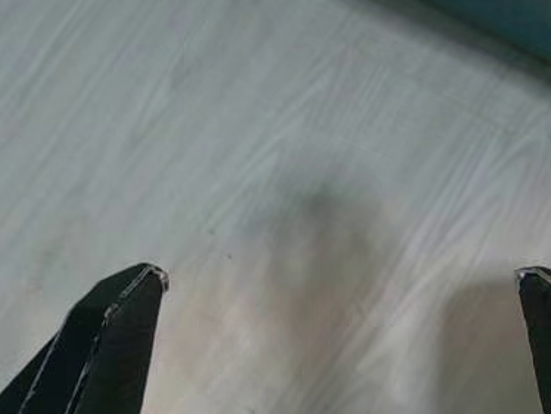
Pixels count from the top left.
For this image, is point (134, 173) less than 100 cm away from the camera? Yes or no? Yes
For this image, is point (511, 181) less than 60 cm away from the camera? Yes or no? Yes
For this image, is point (439, 286) less than 110 cm away from the camera? Yes or no? Yes
For this image, is point (510, 146) less than 62 cm away from the camera? Yes or no? Yes
For this image, is point (258, 118) less than 30 cm away from the camera? Yes or no? No
